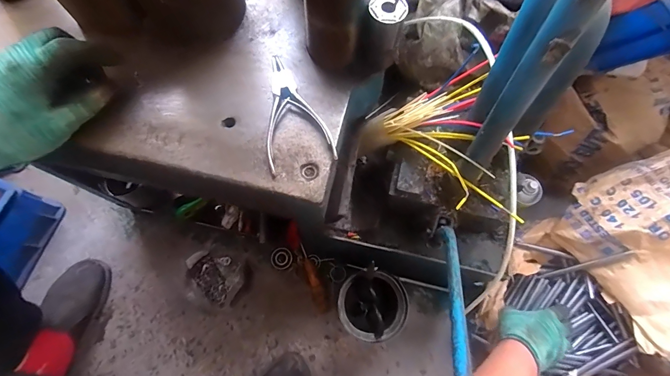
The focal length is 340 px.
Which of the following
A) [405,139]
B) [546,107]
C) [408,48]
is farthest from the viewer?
[408,48]

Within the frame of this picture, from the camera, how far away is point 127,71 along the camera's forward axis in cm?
36.8

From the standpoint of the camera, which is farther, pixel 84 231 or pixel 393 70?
pixel 84 231

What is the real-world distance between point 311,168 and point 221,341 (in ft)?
1.75

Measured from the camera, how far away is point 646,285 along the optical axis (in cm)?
56.0

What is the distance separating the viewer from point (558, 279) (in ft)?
2.14

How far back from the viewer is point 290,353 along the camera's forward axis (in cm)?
68.4

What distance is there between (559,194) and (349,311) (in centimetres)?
53.6

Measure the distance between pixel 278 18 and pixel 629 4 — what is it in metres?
0.41

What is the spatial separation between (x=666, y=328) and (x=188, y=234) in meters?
0.89

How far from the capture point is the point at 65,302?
2.155ft

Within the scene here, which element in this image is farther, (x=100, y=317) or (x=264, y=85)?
(x=100, y=317)

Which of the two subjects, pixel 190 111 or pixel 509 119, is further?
pixel 190 111

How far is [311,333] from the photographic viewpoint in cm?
70.4

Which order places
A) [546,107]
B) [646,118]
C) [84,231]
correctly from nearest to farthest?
[546,107], [646,118], [84,231]

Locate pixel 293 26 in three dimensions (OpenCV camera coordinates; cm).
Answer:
(-5.0, -19.3, 40.2)

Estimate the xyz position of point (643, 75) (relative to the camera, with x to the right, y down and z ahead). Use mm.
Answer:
(660, -241, 722)

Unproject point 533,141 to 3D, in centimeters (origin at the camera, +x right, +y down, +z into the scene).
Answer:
(38.9, -9.2, 65.8)

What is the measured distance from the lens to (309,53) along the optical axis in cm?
39.3

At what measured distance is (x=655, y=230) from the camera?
1.786 ft

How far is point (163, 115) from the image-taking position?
0.37 meters

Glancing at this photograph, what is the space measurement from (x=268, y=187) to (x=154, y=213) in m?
0.55

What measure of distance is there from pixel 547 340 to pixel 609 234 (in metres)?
0.22
